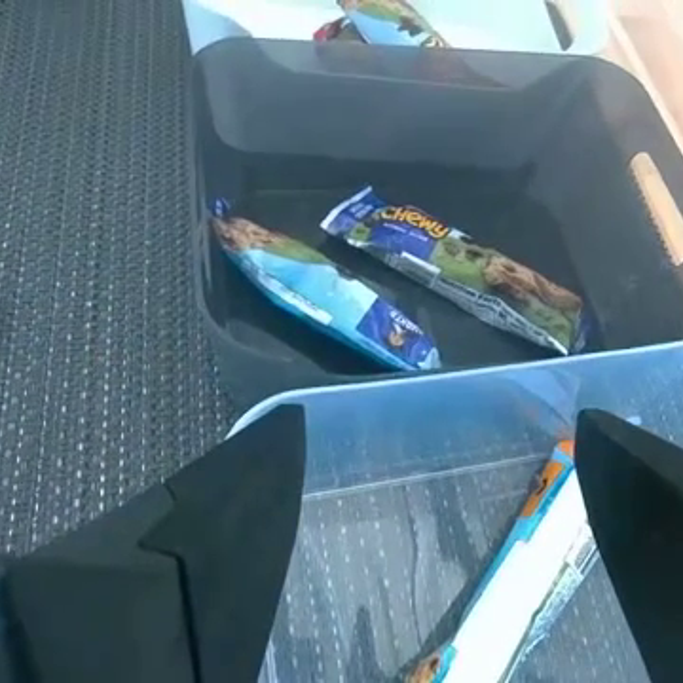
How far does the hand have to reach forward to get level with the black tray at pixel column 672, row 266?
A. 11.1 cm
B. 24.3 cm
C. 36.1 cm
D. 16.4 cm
D
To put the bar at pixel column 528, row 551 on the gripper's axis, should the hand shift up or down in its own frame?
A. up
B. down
B
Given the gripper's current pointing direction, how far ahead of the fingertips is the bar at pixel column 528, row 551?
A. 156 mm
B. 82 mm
B
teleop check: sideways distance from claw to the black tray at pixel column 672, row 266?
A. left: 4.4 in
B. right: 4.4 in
B
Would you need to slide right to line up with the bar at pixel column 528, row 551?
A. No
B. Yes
B
